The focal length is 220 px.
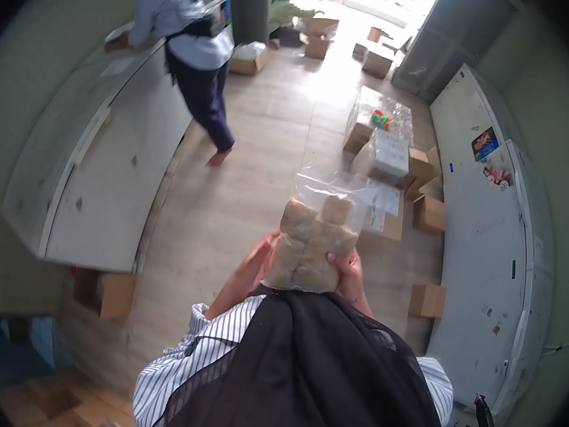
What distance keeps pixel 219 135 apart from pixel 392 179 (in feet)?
3.840

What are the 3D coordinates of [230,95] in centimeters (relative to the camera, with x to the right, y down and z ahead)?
(-49.4, -110.4, 179.0)

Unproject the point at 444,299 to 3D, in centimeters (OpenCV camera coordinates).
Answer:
(118.9, 61.6, 119.9)

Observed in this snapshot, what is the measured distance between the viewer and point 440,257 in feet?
4.629

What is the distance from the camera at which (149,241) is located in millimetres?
1352

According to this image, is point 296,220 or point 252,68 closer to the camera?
point 296,220

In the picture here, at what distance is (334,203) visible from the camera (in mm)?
347

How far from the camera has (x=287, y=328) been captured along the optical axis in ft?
0.739

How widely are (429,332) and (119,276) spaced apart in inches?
99.86

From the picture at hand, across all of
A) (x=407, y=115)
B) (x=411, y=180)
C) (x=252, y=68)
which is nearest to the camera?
(x=411, y=180)

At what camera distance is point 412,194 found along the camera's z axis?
1.533 meters

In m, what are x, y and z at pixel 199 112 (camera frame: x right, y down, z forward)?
(-0.529, -0.638, 1.197)

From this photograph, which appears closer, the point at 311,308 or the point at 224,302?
the point at 311,308

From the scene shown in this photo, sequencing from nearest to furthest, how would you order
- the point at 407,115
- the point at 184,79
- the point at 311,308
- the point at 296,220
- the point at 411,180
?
1. the point at 311,308
2. the point at 296,220
3. the point at 184,79
4. the point at 411,180
5. the point at 407,115

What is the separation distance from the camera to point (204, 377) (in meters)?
0.176

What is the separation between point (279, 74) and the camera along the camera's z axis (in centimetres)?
182.0

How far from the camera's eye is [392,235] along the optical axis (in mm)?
1055

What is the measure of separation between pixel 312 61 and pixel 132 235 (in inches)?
95.26

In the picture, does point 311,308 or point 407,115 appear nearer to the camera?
point 311,308

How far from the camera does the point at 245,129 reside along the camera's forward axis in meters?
1.620

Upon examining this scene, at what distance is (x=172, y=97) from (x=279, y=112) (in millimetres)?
916

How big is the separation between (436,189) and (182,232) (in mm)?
2023

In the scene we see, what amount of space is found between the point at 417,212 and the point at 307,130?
1099mm
